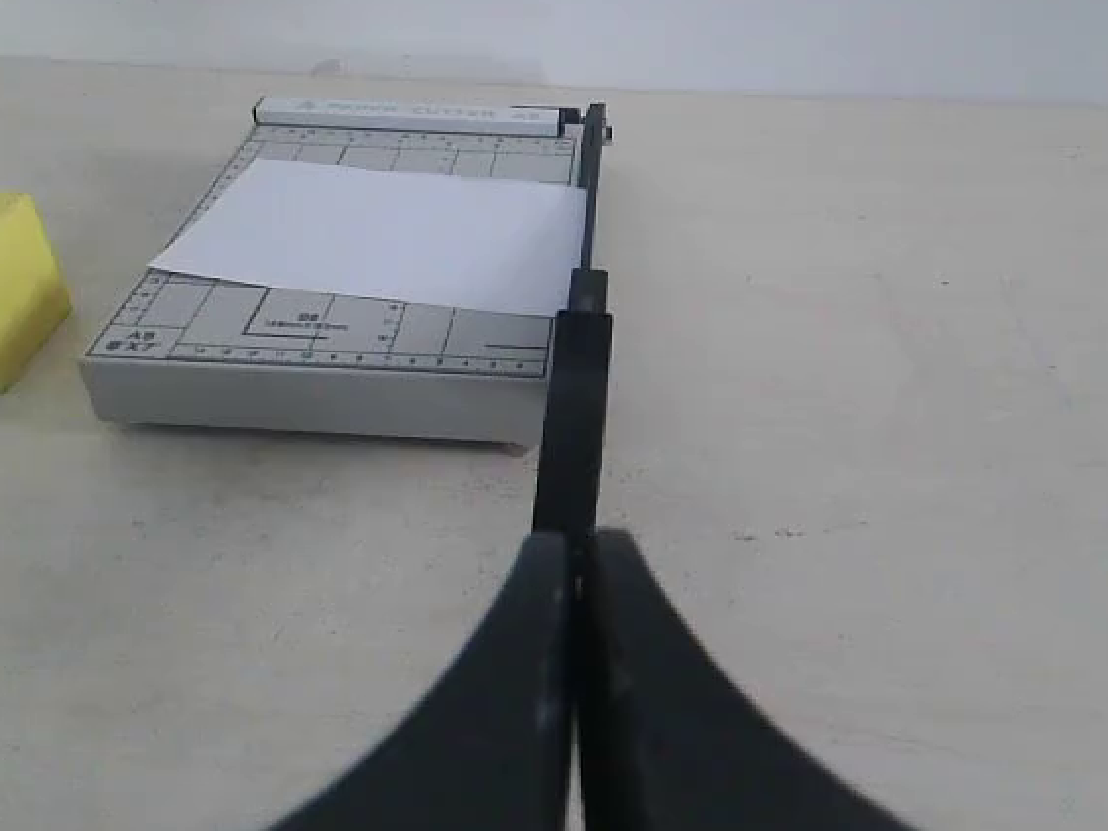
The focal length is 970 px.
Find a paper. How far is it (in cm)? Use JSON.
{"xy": [492, 245], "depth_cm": 43.2}
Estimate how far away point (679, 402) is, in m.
0.41
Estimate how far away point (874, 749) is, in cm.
28.3
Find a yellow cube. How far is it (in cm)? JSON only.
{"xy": [10, 292], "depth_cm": 40.4}
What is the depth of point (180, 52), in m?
0.68
